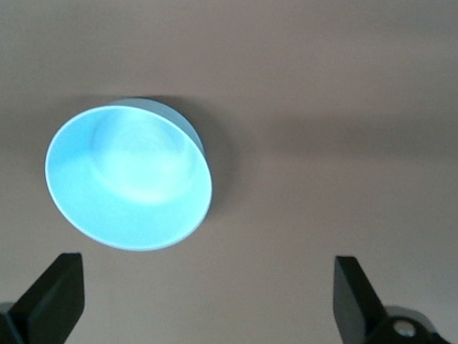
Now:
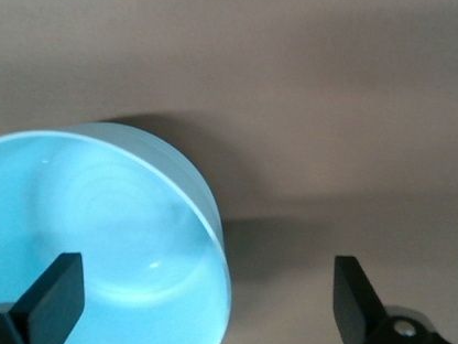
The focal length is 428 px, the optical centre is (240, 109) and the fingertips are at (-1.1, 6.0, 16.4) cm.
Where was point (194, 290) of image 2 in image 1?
[187, 195]
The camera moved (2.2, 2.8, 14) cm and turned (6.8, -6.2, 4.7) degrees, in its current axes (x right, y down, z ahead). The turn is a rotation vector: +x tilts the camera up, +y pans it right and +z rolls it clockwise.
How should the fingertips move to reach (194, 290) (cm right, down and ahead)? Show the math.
Same point in image 1: (187, 195)
Lens distortion: small
Corrected for the turn = (187, 195) rotated by (-6.8, 6.2, -4.7) degrees = (242, 251)
Disparity in x = 242 − 194 = 48 px
Pixels from centre = 242 − 240 = 2 px
Depth = (focal length × move right − pixels from centre × move ahead) ÷ disparity = (428 × 2.2 − 2 × 14) ÷ 48 = (941.6 − 28) ÷ 48 = 913.6 ÷ 48 = 19.0 cm
Right of the camera = (x − centre x) × depth ÷ focal length = (194 − 240) × 19.0 ÷ 428 = -2.0 cm
Down from the camera = (y − centre y) × depth ÷ focal length = (290 − 109) × 19.0 ÷ 428 = 8.0 cm
Offset = (right, down, depth) − fingertips = (-2.0, 8.0, 19.0) − (-1.1, 6.0, 16.4) = (-0.9, 2.0, 2.6) cm
Is that point where the fingertips would close? no
